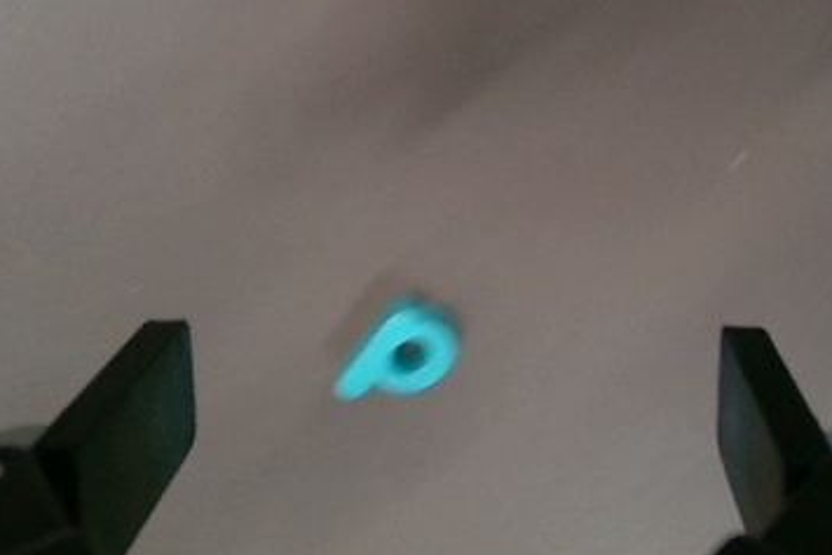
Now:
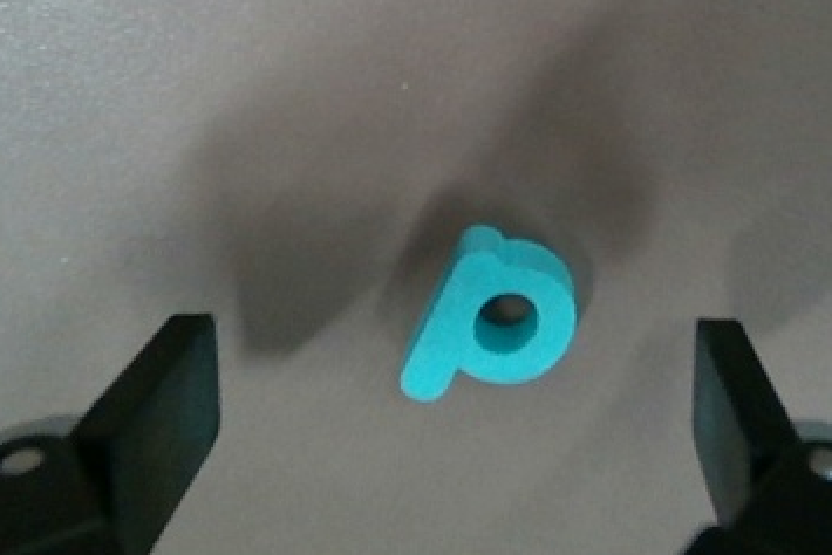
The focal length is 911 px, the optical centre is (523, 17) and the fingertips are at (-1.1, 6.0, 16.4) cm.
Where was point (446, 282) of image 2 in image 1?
[376, 330]
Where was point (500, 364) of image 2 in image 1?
[401, 380]
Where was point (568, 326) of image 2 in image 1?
[448, 358]
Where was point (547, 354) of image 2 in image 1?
[433, 374]
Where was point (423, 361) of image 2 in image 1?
[351, 376]
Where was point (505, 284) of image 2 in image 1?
[410, 337]
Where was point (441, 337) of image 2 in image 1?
[365, 362]
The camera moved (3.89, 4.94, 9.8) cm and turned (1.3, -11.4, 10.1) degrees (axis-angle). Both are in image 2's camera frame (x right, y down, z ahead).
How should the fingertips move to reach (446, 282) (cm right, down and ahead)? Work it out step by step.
Same point in image 1: (376, 330)
Lens distortion: small
With the camera's turn undone = (376, 330) rotated by (-1.3, 11.4, -10.1) degrees = (616, 356)
Disparity in x = 616 - 446 = 170 px
Pixels from centre = 616 - 523 = 93 px
Depth = (focal length × move right - pixels from centre × move ahead) / disparity = (911 × 3.89 - 93 × 9.8) / 170 = (3543.79 - 911.4) / 170 = 2632.39 / 170 = 15.5 cm
Right of the camera = (x - centre x) × depth / focal length = (446 - 523) × 15.5 / 911 = -1.3 cm
Down from the camera = (y - centre y) × depth / focal length = (282 - 17) × 15.5 / 911 = 4.5 cm
Offset = (right, down, depth) - fingertips = (-1.3, 4.5, 15.5) - (-1.1, 6.0, 16.4) = (-0.2, -1.5, -0.9) cm
Between the fingers? maybe
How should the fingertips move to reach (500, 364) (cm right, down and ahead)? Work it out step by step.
Same point in image 1: (401, 380)
Lens distortion: small
With the camera's turn undone = (401, 380) rotated by (-1.3, 11.4, -10.1) degrees = (650, 404)
Disparity in x = 650 - 500 = 150 px
Pixels from centre = 650 - 523 = 127 px
Depth = (focal length × move right - pixels from centre × move ahead) / disparity = (911 × 3.89 - 127 × 9.8) / 150 = (3543.79 - 1244.6) / 150 = 2299.19 / 150 = 15.3 cm
Right of the camera = (x - centre x) × depth / focal length = (500 - 523) × 15.3 / 911 = -0.4 cm
Down from the camera = (y - centre y) × depth / focal length = (364 - 17) × 15.3 / 911 = 5.8 cm
Offset = (right, down, depth) - fingertips = (-0.4, 5.8, 15.3) - (-1.1, 6.0, 16.4) = (0.7, -0.2, -1.1) cm
Between the fingers? yes
